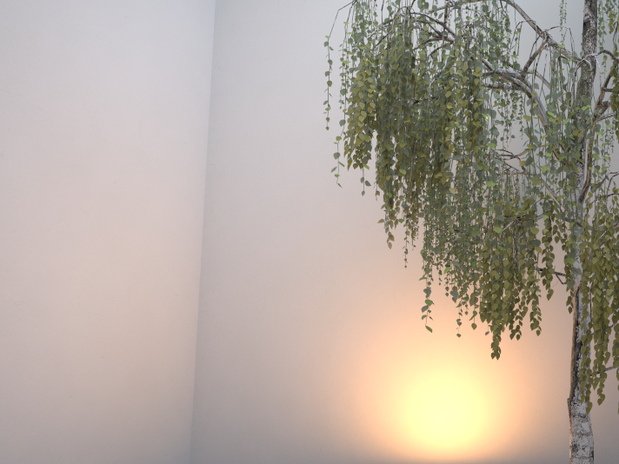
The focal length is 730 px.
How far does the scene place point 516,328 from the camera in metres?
2.42

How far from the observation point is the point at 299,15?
472 centimetres

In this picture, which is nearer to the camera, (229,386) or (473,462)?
(473,462)

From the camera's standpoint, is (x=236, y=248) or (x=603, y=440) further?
(x=236, y=248)

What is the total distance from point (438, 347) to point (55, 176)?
197 cm

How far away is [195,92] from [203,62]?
21 centimetres

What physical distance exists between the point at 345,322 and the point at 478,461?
109cm

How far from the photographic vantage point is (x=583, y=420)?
2.95 metres

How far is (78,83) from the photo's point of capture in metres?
4.12

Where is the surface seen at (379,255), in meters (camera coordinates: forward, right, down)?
(4.20, 0.37, 0.13)

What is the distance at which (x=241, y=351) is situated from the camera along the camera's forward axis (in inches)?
179

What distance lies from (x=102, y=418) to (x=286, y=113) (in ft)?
6.21

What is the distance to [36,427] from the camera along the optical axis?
3791mm

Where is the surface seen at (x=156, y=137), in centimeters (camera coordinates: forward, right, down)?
(454, -79, -51)

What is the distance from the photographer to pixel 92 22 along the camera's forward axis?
166 inches

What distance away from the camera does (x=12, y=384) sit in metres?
3.71

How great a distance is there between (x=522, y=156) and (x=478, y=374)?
120 centimetres

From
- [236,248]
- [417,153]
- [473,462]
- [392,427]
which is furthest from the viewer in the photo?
[236,248]

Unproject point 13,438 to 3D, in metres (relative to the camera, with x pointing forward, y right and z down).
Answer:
(3.70, -1.18, 0.89)

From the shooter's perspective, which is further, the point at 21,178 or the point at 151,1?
the point at 151,1

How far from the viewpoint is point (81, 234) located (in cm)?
407

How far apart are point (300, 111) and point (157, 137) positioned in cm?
76

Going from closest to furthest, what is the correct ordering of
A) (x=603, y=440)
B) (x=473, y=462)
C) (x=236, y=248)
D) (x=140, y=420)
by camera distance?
(x=603, y=440)
(x=473, y=462)
(x=140, y=420)
(x=236, y=248)
